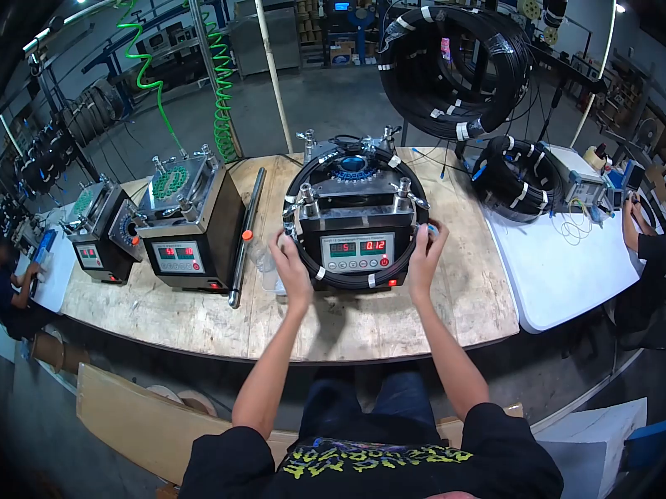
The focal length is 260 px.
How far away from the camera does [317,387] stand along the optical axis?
2.147ft

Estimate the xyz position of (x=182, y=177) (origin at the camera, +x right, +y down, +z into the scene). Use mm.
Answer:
(-364, -166, 521)

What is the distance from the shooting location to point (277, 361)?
1.335 feet

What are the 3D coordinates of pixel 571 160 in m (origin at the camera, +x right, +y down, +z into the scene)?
(1.032, -0.364, 0.684)

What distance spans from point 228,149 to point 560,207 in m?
1.359

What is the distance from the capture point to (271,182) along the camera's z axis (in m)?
0.867

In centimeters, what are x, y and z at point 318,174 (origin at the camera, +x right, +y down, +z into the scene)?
(-2.9, -14.8, 48.9)

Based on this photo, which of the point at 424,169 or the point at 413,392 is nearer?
the point at 413,392

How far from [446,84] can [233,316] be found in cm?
90.5

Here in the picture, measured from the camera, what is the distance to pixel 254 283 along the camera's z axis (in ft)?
2.207

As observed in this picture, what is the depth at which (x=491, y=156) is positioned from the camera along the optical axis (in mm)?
713

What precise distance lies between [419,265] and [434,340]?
0.480 ft

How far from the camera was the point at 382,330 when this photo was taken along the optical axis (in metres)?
0.587

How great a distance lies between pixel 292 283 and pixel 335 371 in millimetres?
417

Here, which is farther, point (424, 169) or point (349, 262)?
point (424, 169)

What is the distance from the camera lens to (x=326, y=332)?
59.7 cm

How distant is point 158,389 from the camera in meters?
0.905

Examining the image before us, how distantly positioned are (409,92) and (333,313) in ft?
1.884

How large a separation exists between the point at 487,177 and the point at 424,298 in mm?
583

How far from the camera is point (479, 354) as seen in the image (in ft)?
3.658
